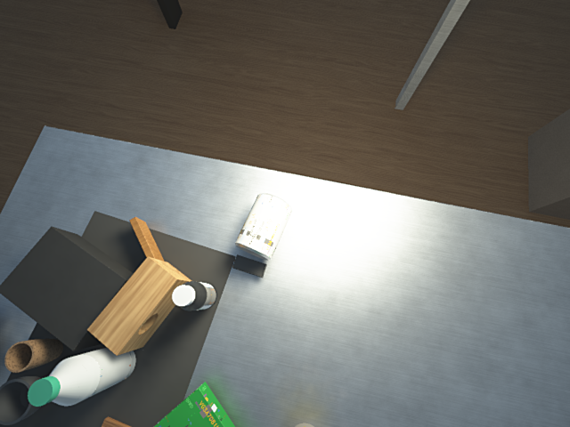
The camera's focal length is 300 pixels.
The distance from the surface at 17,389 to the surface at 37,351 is 10 centimetres.
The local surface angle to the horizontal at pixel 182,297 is 0 degrees.
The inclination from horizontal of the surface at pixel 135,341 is 90 degrees.
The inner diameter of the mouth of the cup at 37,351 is 4 centimetres.
